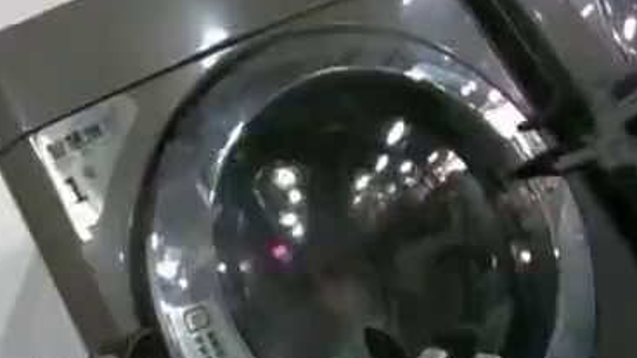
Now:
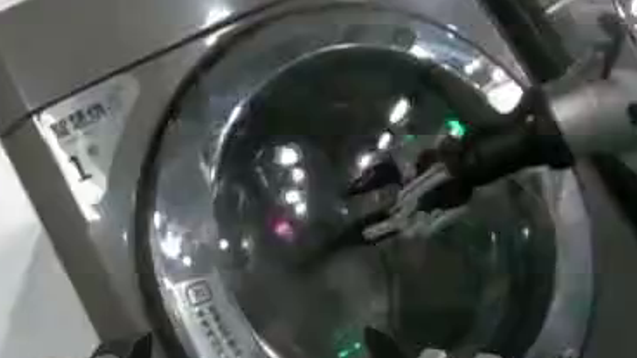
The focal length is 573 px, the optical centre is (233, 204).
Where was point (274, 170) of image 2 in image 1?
[272, 192]
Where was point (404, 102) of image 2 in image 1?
[400, 124]
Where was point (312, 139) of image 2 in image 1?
[310, 161]
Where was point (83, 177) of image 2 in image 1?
[79, 198]
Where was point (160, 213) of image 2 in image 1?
[157, 236]
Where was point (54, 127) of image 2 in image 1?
[50, 147]
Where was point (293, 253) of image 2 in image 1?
[291, 277]
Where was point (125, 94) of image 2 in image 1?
[122, 115]
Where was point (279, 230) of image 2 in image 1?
[277, 254]
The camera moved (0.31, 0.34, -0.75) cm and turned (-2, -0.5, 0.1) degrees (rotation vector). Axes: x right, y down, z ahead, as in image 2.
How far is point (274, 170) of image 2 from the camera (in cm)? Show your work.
Match in image 1: (272, 192)
Lens distortion: small
Without the rotation = (272, 192) rotated by (2, 0.5, -0.1) degrees = (277, 172)
Disparity in x = 277 - 274 = 3 px, too small to triangulate
Depth ≈ 67.7 cm
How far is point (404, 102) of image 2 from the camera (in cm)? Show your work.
Match in image 1: (400, 124)
Lens distortion: small
Without the rotation = (400, 124) rotated by (2, 0.5, -0.1) degrees = (406, 103)
Disparity in x = 406 - 404 = 2 px, too small to triangulate
Depth ≈ 71.9 cm
